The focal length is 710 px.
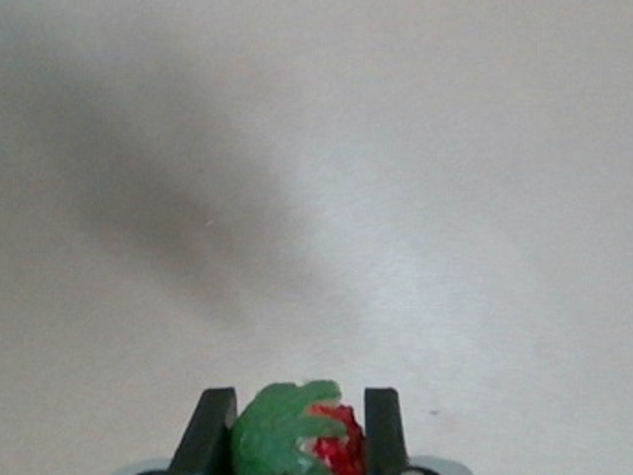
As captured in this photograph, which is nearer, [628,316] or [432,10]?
[432,10]

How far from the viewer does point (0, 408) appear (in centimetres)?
26.2

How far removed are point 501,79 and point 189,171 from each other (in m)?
0.123

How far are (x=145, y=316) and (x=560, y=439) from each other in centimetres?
16.9

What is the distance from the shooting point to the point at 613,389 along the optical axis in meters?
0.286

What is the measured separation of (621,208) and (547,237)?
0.108ft

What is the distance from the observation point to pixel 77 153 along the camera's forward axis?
0.255m

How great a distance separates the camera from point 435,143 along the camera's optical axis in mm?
268

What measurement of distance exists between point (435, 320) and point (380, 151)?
0.224 ft

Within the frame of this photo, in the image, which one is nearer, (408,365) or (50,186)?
(50,186)

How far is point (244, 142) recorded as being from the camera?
26.0cm

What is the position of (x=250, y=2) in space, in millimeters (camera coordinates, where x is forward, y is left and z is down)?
(255, 24, -86)

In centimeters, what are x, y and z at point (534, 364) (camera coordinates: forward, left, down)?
(28.1, -8.6, 5.0)

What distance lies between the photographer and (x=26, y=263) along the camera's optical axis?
25.7cm

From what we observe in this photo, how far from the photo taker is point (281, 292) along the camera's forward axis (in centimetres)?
26.8

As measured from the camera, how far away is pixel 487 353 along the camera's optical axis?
27.9 cm

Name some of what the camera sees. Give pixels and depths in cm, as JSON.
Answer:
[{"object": "green cap", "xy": [301, 470], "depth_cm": 13.3}]
